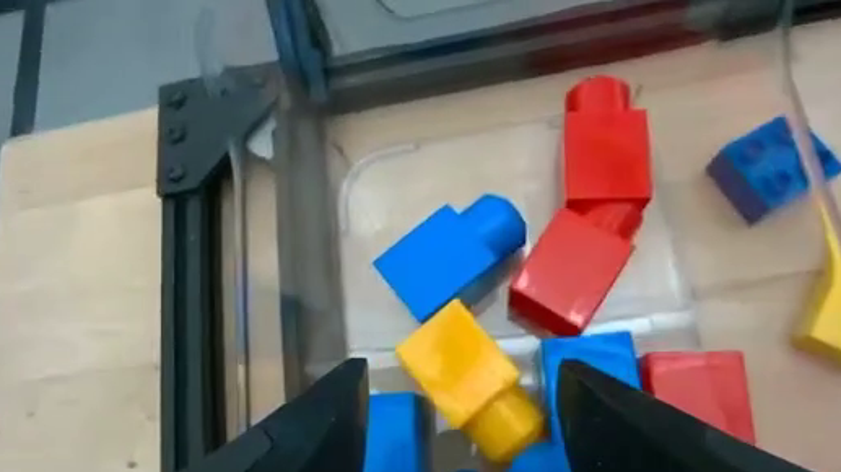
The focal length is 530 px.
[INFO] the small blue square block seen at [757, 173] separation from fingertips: 17 centimeters
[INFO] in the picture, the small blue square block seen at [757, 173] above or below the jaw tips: Above
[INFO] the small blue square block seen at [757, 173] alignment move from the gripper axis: Right by 13 centimeters, up by 3 centimeters
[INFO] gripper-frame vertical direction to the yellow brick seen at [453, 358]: Down
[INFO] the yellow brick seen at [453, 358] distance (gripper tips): 8 centimeters
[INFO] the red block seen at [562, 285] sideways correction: Right by 4 centimeters
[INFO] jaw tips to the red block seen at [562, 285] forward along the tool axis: 8 centimeters
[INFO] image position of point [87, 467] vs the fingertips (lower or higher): Lower
